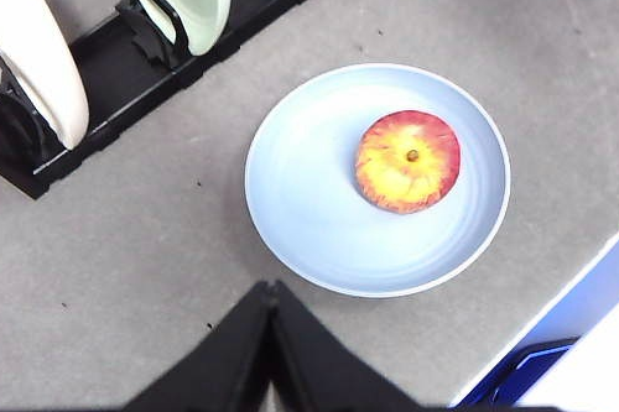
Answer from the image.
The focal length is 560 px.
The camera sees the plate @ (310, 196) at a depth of 17.7 inches.
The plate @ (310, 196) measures 7.8 inches across.
